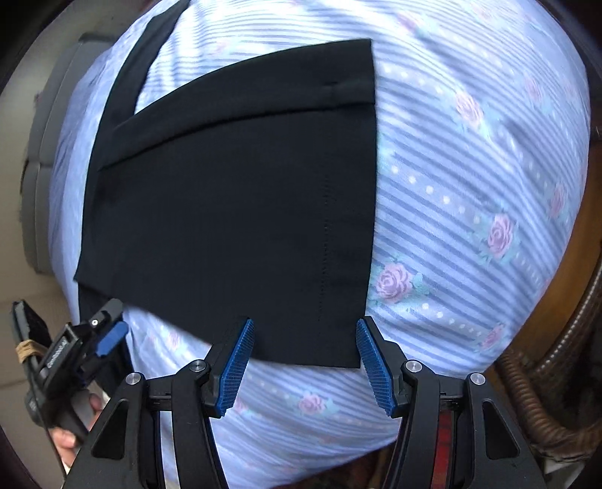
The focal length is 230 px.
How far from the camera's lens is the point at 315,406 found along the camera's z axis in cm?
13.7

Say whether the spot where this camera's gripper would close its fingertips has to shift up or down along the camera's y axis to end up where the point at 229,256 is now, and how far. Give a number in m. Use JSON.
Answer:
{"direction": "up", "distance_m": 0.037}

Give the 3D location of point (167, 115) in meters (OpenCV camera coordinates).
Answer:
(-0.101, -0.106, 0.126)

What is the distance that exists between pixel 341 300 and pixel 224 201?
8.5 cm

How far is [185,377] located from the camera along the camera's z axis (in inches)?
2.51

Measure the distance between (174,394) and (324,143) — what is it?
122 millimetres

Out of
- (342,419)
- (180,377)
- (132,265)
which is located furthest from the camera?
(132,265)

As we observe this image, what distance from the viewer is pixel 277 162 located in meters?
0.115

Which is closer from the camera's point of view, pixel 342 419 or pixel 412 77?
pixel 412 77

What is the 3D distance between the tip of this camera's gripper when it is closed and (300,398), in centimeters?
6.1

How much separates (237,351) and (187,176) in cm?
11.5

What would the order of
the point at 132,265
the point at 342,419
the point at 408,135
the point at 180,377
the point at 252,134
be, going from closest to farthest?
the point at 180,377 → the point at 408,135 → the point at 252,134 → the point at 342,419 → the point at 132,265

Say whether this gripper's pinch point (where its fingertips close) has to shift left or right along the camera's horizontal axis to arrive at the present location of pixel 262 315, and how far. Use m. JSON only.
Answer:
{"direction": "left", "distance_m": 0.026}

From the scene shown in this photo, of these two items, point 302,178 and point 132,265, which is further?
point 132,265

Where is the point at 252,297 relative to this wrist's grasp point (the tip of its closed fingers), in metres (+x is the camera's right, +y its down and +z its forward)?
(-0.031, -0.014, 0.001)

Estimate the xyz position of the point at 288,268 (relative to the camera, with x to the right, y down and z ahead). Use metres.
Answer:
(-0.008, 0.005, 0.119)

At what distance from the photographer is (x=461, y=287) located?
0.095 meters

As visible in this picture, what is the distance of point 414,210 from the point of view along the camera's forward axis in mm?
97

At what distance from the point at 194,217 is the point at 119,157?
138mm

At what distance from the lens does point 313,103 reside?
0.100 meters

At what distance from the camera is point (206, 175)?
12.7 centimetres

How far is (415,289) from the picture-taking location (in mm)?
104

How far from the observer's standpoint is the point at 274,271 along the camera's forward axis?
0.401 ft

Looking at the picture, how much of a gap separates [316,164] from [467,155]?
0.074 meters

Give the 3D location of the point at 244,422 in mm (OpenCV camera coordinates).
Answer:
(-55, 151, 169)
